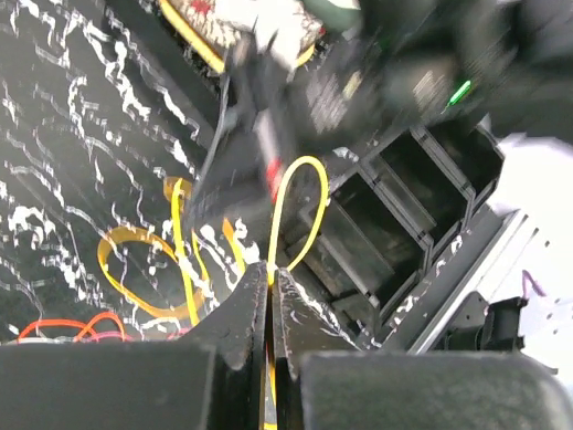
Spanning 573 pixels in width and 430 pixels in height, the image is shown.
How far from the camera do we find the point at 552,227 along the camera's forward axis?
75.6 cm

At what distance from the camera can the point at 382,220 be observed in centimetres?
56.9

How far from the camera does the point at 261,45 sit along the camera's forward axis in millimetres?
247

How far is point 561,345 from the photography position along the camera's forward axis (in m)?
0.430

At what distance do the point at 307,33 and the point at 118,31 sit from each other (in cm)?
26.8

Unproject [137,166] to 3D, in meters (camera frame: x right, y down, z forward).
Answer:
(-0.179, -0.058, 0.514)

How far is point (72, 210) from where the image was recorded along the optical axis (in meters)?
0.466

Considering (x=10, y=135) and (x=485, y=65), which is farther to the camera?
(x=10, y=135)

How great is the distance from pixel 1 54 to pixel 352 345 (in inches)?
22.89

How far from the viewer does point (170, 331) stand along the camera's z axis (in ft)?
1.517

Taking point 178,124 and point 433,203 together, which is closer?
point 178,124

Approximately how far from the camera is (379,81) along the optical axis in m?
0.237

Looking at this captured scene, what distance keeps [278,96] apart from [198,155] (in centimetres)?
32.5

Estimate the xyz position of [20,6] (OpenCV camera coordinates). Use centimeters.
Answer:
(-33.1, -25.9, 52.7)

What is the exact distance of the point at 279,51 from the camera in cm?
25.2

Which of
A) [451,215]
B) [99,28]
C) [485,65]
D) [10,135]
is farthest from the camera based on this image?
[451,215]

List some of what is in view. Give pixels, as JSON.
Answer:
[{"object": "yellow cable", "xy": [301, 160]}]

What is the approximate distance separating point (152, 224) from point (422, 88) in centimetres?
35.6
